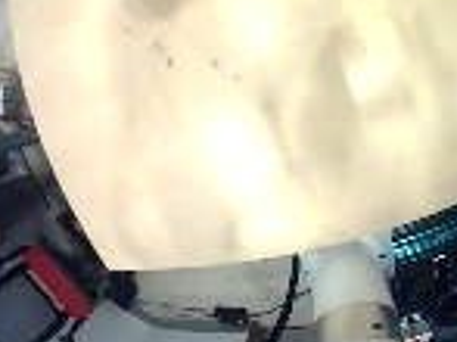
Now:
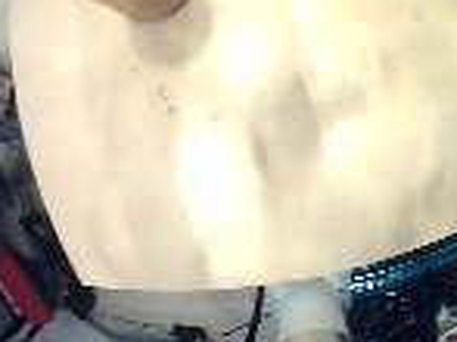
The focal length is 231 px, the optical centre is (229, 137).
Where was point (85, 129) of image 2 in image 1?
[97, 104]
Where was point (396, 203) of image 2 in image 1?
[438, 150]
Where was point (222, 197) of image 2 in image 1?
[243, 157]
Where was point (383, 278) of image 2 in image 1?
[427, 241]
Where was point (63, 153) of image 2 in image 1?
[79, 134]
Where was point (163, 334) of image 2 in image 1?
[205, 317]
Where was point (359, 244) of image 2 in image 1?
[401, 200]
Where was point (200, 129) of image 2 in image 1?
[212, 84]
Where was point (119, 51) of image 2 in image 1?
[121, 19]
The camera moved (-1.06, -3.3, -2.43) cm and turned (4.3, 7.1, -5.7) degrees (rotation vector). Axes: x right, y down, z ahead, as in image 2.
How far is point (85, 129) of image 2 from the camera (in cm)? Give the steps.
Same point in image 1: (97, 104)
Lens distortion: too large to triangulate
Estimated depth: about 30.5 cm
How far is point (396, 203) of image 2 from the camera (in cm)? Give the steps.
Same point in image 1: (438, 150)
Lens distortion: too large to triangulate
Estimated depth: about 25.6 cm
